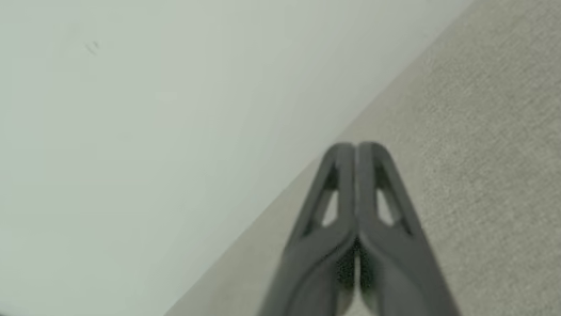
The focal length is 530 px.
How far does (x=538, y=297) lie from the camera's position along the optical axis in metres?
0.20

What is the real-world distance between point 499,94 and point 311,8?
0.36 metres

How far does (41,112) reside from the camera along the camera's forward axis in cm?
75.1

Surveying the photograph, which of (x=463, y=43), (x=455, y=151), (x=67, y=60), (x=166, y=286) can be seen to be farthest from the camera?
(x=166, y=286)

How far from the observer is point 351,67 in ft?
2.12

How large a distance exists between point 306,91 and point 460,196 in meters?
0.42

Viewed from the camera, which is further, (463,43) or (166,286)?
(166,286)

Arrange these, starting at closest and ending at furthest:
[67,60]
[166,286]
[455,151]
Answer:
1. [455,151]
2. [67,60]
3. [166,286]

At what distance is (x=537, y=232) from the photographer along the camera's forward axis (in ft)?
0.70

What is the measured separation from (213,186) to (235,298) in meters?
0.33

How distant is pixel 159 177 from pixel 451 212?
587 millimetres

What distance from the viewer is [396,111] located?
0.41 meters

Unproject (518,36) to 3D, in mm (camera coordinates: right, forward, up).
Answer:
(147, 302, 75)

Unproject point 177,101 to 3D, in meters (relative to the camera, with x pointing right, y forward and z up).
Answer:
(-0.135, 0.712, 0.075)

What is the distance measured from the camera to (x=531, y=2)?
0.31 meters

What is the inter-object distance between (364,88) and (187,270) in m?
0.46

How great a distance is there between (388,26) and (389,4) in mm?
27

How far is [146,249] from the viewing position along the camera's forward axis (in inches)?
34.98

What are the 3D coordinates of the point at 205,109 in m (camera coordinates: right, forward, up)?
(-0.099, 0.712, 0.066)

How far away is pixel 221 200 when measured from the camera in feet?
2.64

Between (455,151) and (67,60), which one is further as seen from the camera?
(67,60)

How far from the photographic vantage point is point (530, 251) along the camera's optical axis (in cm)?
21.2
